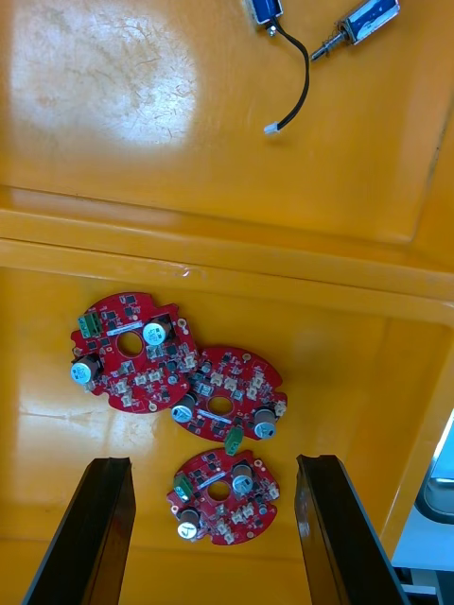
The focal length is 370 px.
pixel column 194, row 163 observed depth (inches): 9.5
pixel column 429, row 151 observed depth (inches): 9.6
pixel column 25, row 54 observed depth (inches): 8.6
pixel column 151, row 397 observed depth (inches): 10.9
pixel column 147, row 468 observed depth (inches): 12.3
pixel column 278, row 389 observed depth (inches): 11.5
